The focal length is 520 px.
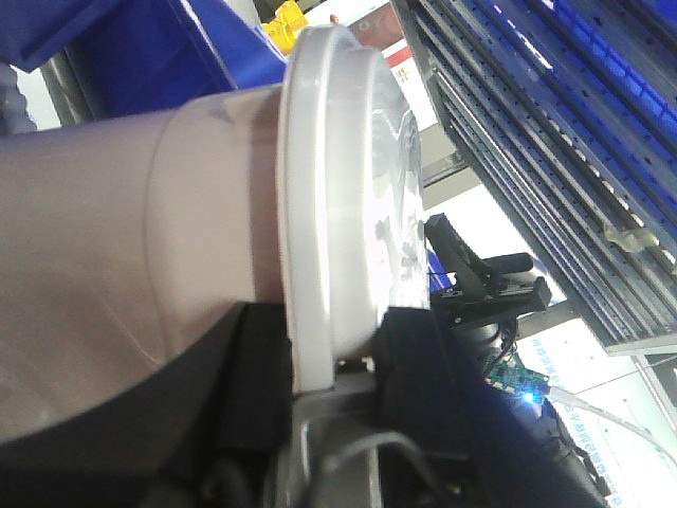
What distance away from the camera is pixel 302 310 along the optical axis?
100 millimetres

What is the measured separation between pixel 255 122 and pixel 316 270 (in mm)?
48

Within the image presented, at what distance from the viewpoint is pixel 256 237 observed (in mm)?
120

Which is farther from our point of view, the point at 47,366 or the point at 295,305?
the point at 47,366

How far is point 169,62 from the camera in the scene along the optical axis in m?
0.584

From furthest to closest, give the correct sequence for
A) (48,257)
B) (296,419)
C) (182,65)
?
(182,65), (48,257), (296,419)

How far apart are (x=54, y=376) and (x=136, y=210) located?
0.174 ft

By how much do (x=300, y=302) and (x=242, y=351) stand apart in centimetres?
1.4

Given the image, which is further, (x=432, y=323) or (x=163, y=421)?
(x=432, y=323)

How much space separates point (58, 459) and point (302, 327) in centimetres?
5.0

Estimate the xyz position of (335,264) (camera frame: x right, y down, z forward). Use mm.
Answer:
(2, 6, 102)

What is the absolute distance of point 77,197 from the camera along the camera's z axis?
0.136 meters

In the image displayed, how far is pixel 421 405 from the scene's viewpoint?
83mm

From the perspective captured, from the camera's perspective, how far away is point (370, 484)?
4.32 inches

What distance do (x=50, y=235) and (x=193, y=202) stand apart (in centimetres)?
4.0

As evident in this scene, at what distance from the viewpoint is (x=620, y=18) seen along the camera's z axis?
559mm

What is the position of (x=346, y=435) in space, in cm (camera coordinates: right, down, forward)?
(0.4, 3.8, 9.7)

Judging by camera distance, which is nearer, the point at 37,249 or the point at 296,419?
the point at 296,419

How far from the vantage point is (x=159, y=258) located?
0.129 m

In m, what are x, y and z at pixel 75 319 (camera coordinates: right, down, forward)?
(-0.065, 0.023, 0.137)

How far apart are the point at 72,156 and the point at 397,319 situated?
9.9cm

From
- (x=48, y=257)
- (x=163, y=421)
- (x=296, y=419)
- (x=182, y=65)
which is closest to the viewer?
(x=163, y=421)

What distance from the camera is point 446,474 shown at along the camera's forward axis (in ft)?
0.239
